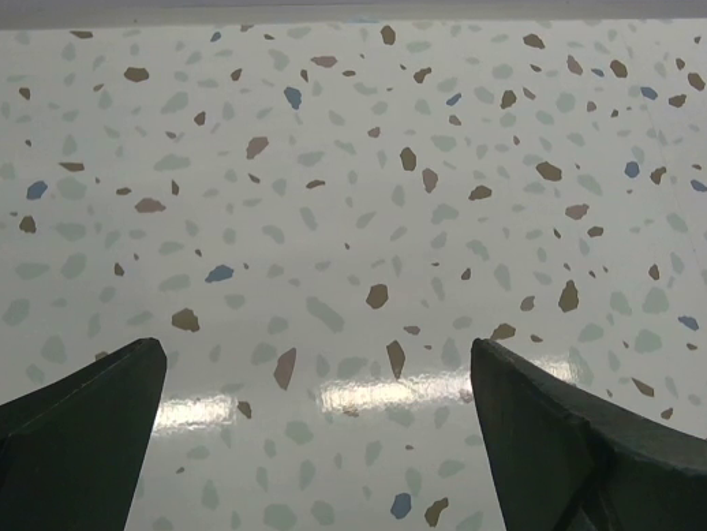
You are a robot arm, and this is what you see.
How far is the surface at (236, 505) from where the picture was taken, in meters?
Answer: 0.319 m
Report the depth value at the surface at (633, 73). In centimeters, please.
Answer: 46.1 cm
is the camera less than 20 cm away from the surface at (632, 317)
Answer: no
